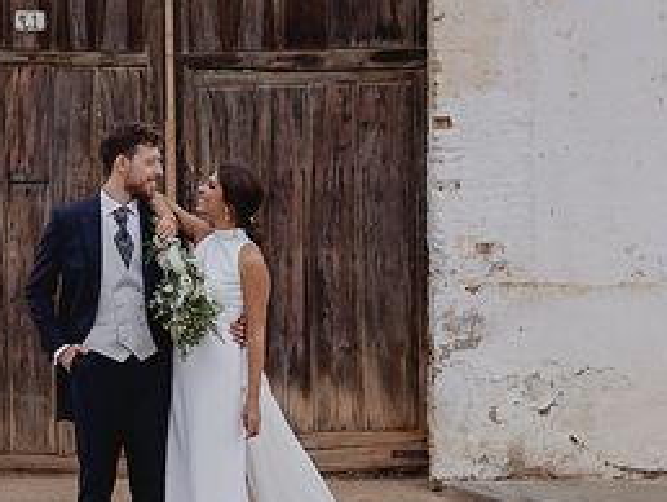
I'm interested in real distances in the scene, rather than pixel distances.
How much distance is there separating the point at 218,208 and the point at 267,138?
3205mm

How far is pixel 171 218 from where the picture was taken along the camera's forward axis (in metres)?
6.97

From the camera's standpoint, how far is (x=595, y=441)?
1014cm

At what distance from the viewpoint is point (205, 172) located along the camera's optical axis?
10.2 metres

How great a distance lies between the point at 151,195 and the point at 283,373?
3.48 metres

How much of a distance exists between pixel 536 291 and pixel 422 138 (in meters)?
1.03

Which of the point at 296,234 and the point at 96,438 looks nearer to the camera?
the point at 96,438

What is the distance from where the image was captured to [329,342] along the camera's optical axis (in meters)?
10.3

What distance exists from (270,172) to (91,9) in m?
1.32

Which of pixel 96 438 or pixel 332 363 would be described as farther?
pixel 332 363

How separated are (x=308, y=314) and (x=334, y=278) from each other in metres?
0.25

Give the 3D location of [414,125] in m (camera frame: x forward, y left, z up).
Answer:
(10.26, -0.44, 0.69)

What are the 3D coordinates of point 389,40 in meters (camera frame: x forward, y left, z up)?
(10.21, -0.30, 1.15)

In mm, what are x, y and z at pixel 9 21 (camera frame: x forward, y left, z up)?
(9972, 1757, 1239)

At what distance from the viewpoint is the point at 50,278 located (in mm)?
6884

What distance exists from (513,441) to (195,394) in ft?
11.5

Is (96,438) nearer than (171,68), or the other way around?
(96,438)

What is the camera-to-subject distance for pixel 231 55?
33.1ft

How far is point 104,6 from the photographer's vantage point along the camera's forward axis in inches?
395

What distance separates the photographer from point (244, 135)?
1017 centimetres

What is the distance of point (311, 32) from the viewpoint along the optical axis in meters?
10.2
